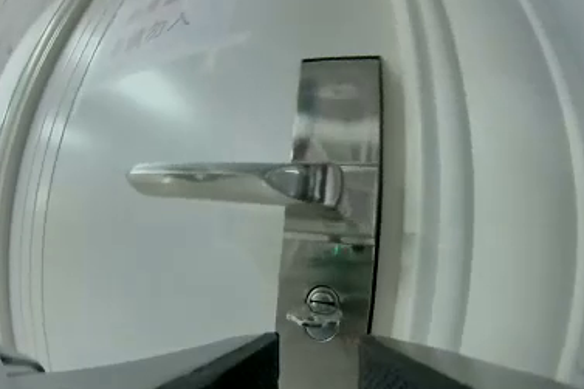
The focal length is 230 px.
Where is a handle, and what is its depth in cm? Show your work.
Location: (245, 183)
Endpoints: (235, 163), (235, 202)
Apparent size = 202 - 163 = 39 px
True size ~ 2.0 cm
Depth = focal length * true size / apparent size = 230 * 2.0 / 39 = 11.8 cm
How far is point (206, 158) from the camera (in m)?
0.194
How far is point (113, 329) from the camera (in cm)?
20.1
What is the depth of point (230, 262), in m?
0.179
